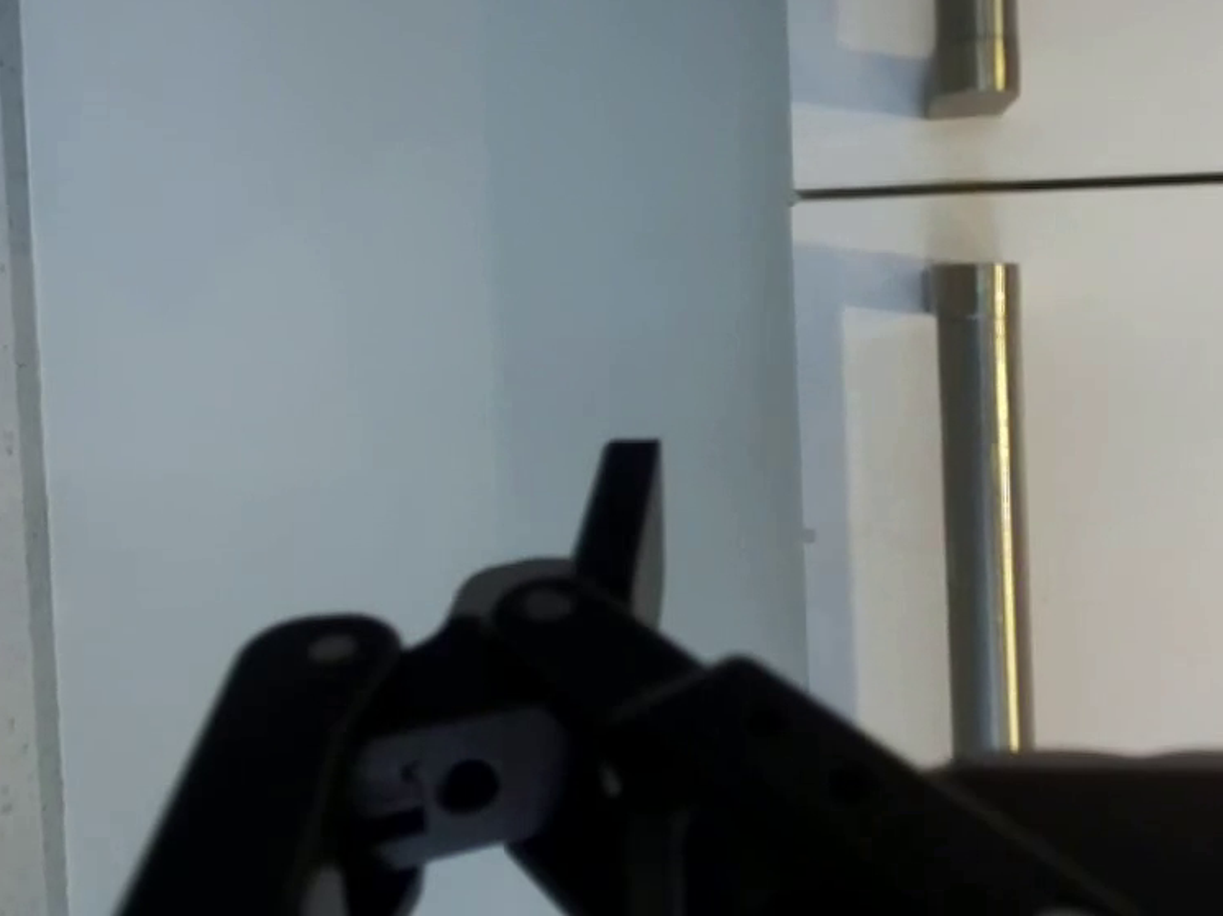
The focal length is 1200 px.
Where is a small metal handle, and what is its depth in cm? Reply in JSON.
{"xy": [971, 286], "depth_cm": 22.8}
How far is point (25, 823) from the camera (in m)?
0.598
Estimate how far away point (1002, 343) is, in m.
0.229
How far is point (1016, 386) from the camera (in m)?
0.232
